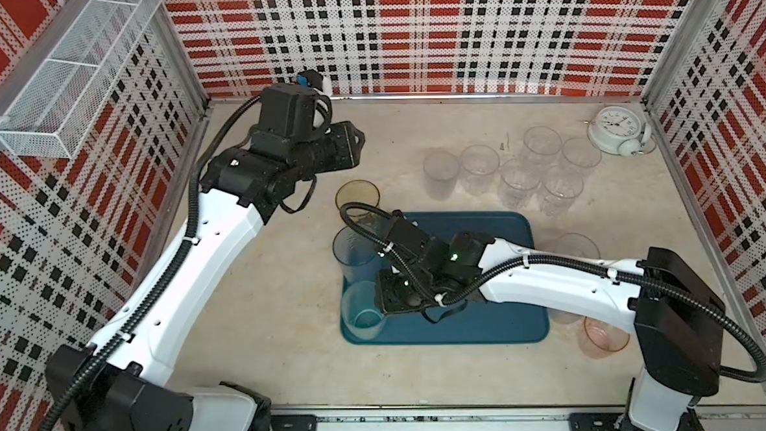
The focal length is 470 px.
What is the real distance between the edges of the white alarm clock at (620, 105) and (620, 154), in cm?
13.0
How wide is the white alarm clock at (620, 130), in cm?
13.9
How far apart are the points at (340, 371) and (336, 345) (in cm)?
4.4
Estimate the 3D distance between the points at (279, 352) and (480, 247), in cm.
47.4
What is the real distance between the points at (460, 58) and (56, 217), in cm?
89.5
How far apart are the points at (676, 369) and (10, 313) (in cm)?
85.1
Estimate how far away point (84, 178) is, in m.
0.834
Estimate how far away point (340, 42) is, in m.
1.155
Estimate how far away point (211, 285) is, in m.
0.473
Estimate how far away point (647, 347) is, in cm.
45.1
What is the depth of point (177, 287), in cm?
43.5
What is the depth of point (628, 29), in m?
1.121
